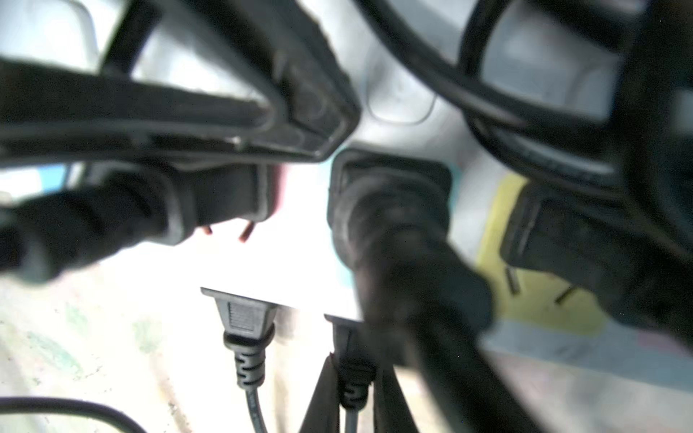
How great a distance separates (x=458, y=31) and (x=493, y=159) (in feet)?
0.102

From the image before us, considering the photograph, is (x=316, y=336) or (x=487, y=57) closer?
(x=487, y=57)

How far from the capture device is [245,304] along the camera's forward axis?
89 millimetres

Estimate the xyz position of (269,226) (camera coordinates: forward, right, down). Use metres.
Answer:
(0.075, -0.024, 0.001)

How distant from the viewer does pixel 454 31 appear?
6.1cm

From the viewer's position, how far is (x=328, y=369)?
0.082 m

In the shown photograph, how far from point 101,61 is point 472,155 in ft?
0.335

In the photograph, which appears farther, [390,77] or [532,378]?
[532,378]

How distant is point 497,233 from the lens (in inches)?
2.57

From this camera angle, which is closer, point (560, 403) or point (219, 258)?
point (219, 258)

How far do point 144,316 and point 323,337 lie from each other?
9.3 cm

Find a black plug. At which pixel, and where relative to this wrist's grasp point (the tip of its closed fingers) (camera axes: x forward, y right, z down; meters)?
[351, 352], offset (-0.012, 0.000, -0.009)

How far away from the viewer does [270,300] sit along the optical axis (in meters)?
0.084

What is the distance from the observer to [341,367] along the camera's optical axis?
8.4cm

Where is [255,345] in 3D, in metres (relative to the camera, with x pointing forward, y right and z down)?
(0.095, -0.036, 0.044)

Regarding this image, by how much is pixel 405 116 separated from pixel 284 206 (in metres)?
0.041

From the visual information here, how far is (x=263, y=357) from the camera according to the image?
0.100 m

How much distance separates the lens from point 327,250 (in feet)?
0.243
